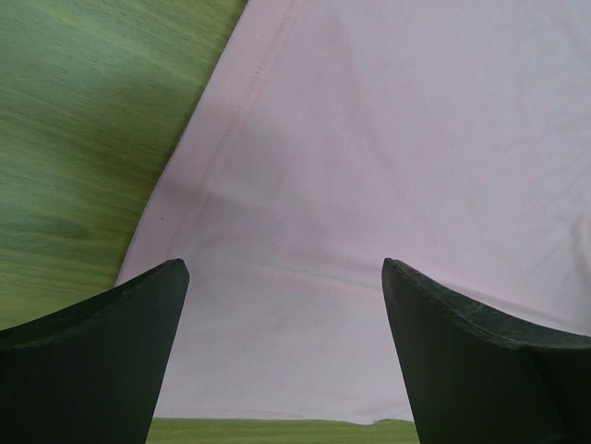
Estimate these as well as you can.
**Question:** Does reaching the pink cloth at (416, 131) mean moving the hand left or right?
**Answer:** right

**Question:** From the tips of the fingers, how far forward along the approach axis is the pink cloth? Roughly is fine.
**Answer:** 10 cm

